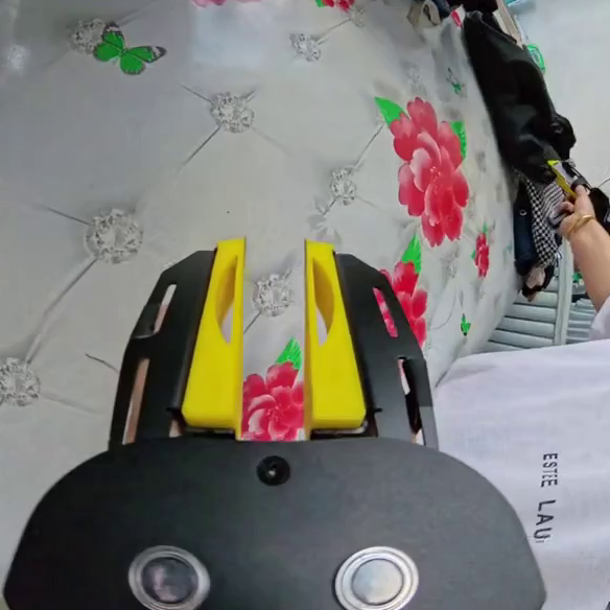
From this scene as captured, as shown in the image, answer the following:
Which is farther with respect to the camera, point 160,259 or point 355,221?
point 355,221

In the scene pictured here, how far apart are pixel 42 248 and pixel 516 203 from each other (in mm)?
837

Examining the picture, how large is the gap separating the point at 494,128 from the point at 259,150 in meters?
0.61

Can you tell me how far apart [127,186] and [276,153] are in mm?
112

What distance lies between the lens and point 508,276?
57.1 cm

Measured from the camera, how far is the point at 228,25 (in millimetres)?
155

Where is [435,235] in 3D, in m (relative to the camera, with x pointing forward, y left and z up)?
(0.344, -0.165, 0.081)

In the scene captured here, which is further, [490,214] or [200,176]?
[490,214]

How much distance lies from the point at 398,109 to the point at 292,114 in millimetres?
162

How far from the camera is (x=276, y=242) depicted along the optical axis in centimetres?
21.3

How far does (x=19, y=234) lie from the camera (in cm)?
11.2

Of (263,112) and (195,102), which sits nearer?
(195,102)

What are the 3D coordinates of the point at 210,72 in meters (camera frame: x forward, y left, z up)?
(0.158, 0.067, 0.163)

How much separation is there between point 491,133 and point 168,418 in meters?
0.71

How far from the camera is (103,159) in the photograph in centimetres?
13.3

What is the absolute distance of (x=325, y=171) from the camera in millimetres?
231

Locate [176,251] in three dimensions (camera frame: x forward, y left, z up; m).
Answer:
(0.171, 0.081, 0.032)

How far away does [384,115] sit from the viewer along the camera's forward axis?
0.27 metres

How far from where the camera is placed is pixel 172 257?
0.17m

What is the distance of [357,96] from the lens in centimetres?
24.3

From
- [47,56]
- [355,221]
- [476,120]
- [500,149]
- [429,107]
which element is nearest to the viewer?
[47,56]

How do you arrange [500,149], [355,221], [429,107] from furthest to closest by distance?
[500,149], [429,107], [355,221]

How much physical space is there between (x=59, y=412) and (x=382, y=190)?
32.8cm
